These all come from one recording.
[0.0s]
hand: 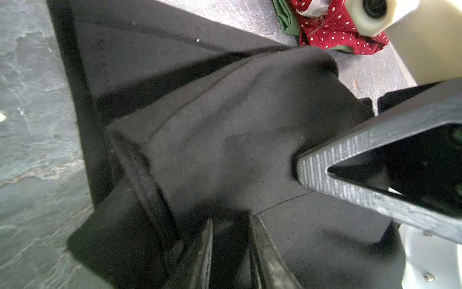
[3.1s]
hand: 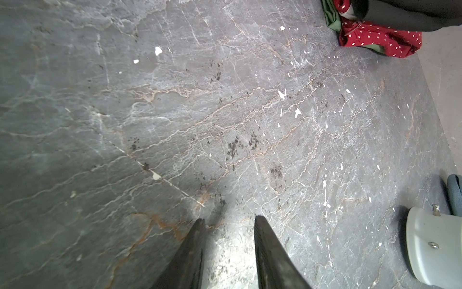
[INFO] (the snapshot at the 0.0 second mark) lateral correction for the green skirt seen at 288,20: 0.067 m to the right.
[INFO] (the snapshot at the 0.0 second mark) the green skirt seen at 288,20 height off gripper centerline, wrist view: 0.117 m up.
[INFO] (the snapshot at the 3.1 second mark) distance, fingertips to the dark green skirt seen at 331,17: 0.277 m.
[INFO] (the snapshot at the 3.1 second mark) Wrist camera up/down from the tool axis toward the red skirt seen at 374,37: Up.
